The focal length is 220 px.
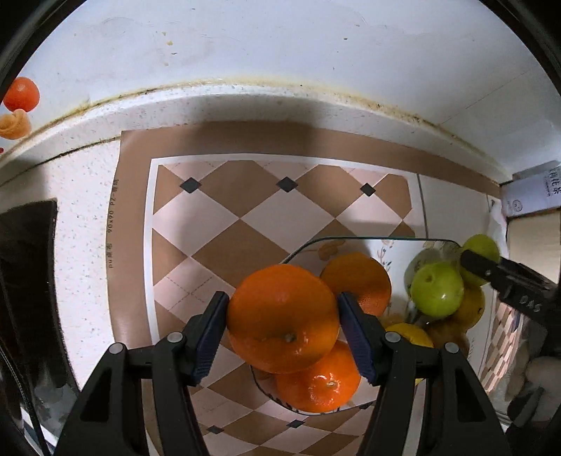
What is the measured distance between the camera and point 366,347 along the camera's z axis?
66 mm

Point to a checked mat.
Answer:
(245, 225)

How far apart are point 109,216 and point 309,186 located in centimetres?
18.7

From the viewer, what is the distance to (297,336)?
0.275ft

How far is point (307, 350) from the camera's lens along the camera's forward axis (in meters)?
0.085

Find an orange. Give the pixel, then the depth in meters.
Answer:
[284, 316], 0.085 meters

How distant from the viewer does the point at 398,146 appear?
0.214m

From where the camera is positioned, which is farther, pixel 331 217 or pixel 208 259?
pixel 331 217

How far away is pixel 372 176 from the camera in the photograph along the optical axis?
20.2cm

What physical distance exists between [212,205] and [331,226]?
10.4 centimetres

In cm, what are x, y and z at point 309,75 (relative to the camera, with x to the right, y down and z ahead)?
(2.3, -13.0, 13.5)

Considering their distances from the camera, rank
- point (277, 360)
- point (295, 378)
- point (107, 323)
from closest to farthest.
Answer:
point (277, 360) < point (295, 378) < point (107, 323)

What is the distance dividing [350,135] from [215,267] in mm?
185

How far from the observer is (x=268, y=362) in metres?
0.086

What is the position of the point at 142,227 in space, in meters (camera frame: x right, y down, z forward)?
(-0.118, -0.009, 0.155)

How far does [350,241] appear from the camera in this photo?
0.159 m

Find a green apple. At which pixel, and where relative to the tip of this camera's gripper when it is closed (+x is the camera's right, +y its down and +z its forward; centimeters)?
[437,289], offset (13.3, 1.0, 1.4)

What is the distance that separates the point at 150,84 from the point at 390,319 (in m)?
0.304

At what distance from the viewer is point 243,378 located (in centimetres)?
15.8

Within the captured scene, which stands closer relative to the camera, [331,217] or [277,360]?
[277,360]
